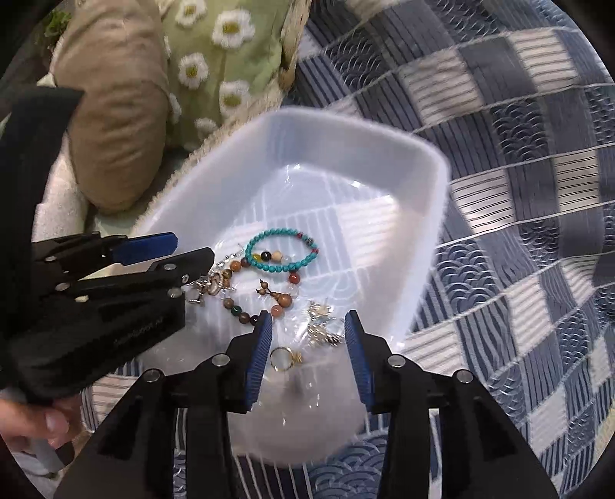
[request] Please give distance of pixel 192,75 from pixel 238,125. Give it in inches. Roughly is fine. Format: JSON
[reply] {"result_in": 4}
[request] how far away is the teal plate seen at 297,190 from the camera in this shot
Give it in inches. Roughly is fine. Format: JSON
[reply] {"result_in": null}
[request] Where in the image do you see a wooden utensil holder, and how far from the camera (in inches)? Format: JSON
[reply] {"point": null, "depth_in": null}
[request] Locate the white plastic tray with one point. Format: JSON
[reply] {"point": [346, 134]}
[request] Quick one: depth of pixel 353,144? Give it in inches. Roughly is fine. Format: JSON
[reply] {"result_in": 9}
